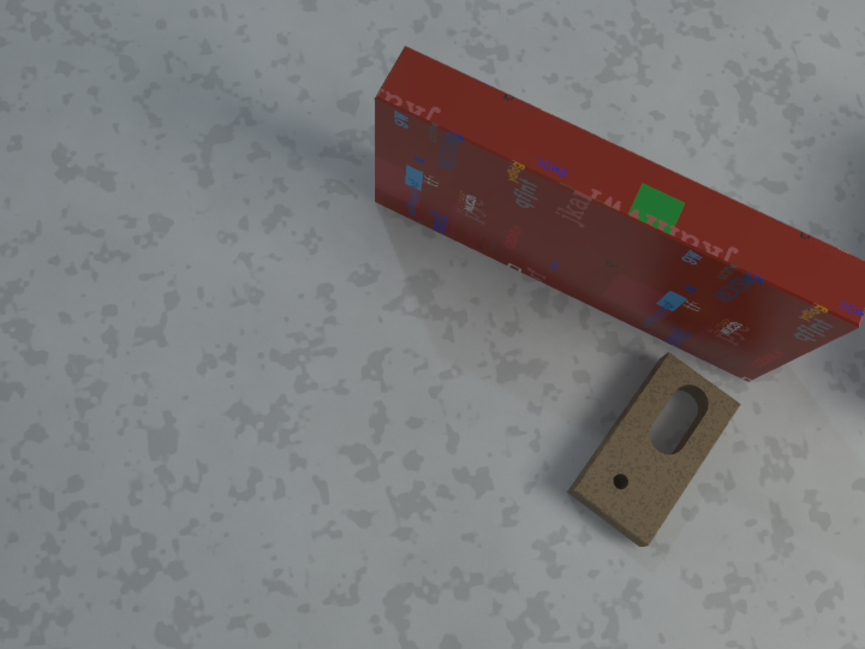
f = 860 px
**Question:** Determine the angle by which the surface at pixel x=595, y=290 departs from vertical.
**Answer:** ~0°

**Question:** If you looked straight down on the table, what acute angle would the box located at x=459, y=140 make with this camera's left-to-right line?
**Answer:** ~26°

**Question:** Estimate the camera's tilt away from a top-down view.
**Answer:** ~16°

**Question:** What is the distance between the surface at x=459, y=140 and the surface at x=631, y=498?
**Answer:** ~16 cm

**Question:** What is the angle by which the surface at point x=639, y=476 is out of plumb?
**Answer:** ~90°

